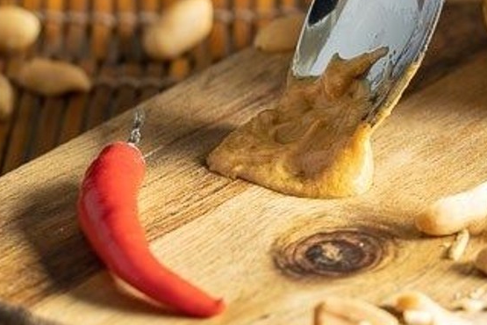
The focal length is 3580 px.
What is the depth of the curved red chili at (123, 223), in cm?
71.3
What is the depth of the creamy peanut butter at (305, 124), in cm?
74.8
